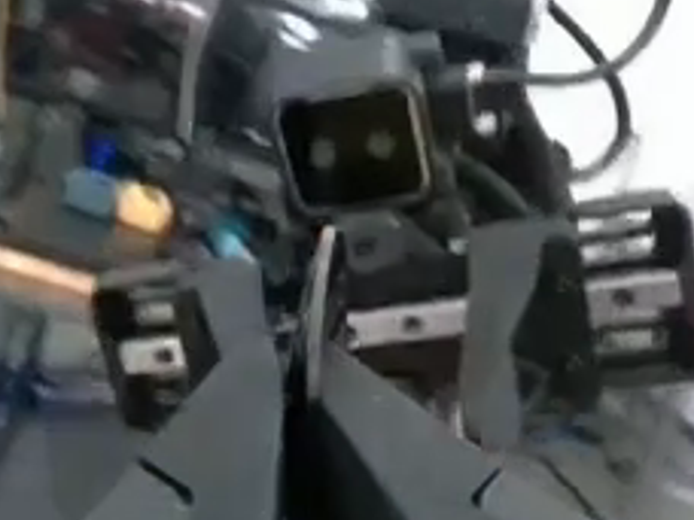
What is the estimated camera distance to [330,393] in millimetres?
92

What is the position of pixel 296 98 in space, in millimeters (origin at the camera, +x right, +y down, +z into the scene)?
(-16, -48, 293)

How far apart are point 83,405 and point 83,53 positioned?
6.699ft

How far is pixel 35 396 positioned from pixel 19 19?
2.227 m

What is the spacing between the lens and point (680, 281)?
0.295 metres

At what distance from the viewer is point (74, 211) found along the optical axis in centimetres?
248.2

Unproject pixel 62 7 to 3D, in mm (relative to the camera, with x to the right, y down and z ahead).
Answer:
(-1313, -1163, 4361)

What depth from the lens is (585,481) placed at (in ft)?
13.628

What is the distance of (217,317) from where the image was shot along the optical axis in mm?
290

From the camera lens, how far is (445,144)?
310 mm

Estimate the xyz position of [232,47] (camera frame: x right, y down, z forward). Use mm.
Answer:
(-453, -831, 3796)

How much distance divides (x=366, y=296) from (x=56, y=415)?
9.090 ft

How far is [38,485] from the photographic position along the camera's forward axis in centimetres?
250.4

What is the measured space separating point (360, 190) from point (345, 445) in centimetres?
22.6

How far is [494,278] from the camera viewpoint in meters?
0.275

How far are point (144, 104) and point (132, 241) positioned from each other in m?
2.275

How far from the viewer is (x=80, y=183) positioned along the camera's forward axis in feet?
8.398
